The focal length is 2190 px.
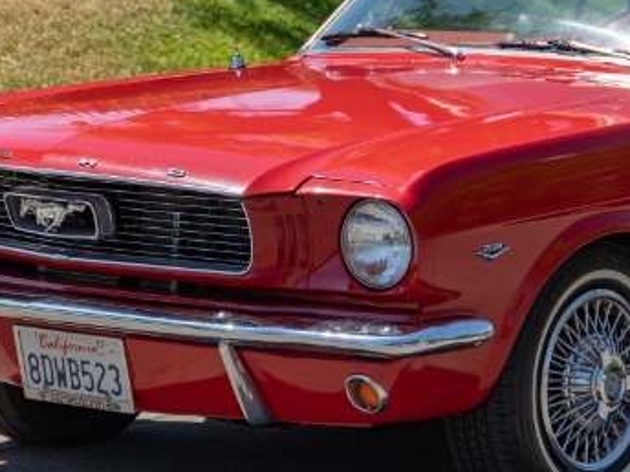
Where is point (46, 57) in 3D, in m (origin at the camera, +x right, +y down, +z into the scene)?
(-1.62, -1.08, 13.19)

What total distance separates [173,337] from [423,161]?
771 millimetres

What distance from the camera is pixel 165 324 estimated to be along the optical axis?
542 centimetres

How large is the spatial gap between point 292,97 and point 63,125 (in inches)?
27.3

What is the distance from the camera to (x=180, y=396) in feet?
18.2

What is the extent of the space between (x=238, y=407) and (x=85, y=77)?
25.4ft

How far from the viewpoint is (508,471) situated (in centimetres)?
556

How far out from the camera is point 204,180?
5.38 m

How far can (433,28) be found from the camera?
6995 millimetres

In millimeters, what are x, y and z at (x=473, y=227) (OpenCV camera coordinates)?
(385, -20, 5310)

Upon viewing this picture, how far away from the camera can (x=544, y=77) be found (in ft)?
20.9

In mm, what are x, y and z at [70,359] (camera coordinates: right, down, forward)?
(-637, 322, 5708)

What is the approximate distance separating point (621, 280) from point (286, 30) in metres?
8.95

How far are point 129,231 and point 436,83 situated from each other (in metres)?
1.19

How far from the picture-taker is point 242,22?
1444 centimetres

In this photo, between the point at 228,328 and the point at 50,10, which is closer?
the point at 228,328

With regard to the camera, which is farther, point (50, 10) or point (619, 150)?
point (50, 10)

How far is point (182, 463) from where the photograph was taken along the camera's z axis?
6588 millimetres

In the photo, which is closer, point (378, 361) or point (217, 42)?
point (378, 361)

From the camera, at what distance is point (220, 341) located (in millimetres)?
5360

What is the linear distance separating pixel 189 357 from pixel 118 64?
314 inches
